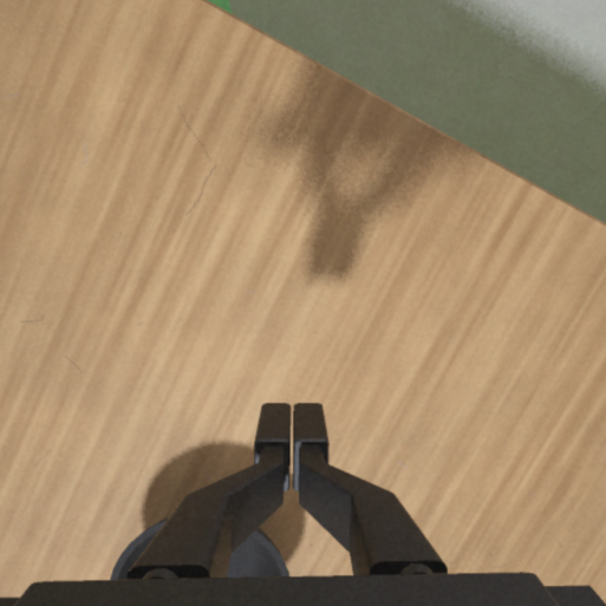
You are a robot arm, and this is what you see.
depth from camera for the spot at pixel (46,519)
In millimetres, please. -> about 170 mm
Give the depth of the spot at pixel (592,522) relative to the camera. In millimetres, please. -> about 178 mm
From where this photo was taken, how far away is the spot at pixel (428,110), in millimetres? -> about 680 mm
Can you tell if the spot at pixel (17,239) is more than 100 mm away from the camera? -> yes
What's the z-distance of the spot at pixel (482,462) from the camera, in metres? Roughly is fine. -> about 0.17 m
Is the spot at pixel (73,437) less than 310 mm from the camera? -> yes
